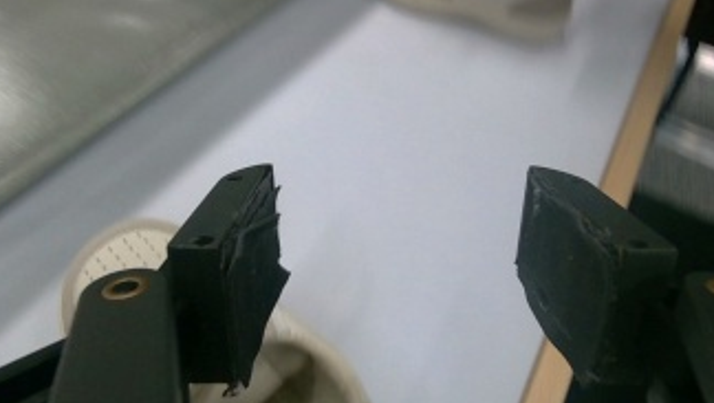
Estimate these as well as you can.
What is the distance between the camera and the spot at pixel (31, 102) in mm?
296 mm
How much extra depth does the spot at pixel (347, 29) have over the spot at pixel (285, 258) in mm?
118 mm
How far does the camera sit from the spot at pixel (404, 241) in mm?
258 mm
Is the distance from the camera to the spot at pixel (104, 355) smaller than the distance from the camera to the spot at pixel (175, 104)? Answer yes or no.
yes
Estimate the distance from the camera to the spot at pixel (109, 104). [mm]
299 mm
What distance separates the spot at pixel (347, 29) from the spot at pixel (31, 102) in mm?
214 mm
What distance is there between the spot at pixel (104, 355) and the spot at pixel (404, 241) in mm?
206 mm
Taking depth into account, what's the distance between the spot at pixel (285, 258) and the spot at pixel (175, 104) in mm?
133 mm
